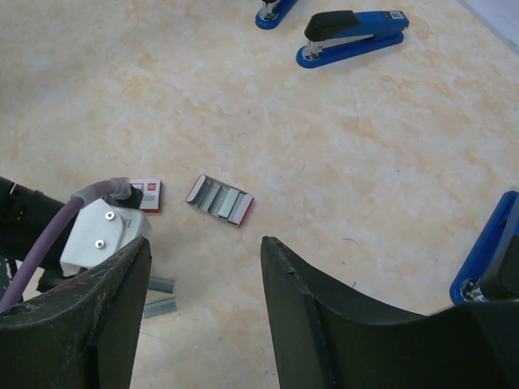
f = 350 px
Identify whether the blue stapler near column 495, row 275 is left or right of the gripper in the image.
right

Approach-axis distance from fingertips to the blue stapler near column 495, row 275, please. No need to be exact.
0.06 metres

